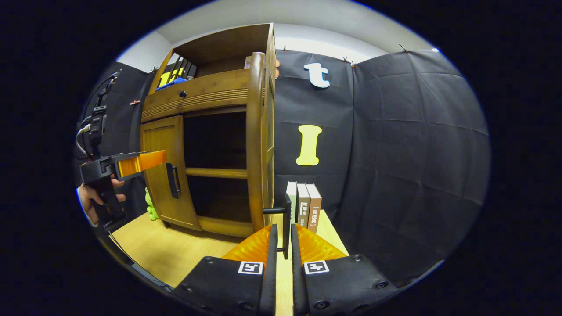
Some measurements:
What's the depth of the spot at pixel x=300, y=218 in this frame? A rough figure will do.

Around 0.50 m.

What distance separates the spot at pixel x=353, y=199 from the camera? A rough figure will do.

Approximately 0.94 m.

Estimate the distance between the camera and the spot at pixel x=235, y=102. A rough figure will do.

Roughly 0.36 m.

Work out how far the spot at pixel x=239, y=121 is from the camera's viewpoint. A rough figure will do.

0.76 m from the camera.

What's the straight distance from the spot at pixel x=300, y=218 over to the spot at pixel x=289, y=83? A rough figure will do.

Approximately 0.95 m.

